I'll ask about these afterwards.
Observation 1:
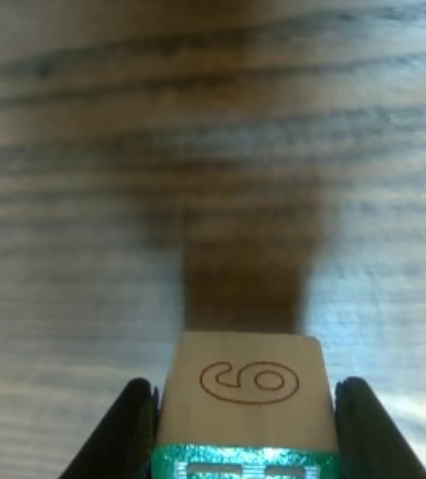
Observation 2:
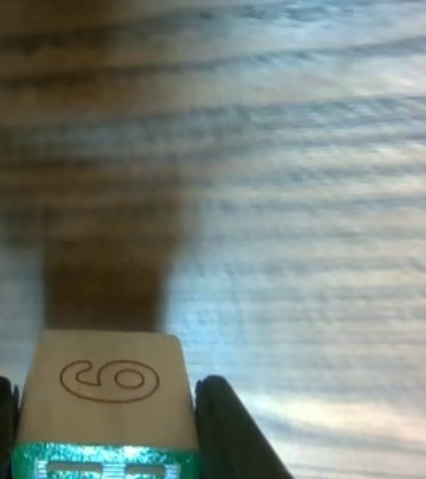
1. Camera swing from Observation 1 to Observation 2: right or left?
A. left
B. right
B. right
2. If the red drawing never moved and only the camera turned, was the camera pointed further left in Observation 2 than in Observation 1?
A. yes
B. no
B. no
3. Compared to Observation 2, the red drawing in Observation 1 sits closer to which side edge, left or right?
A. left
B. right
B. right
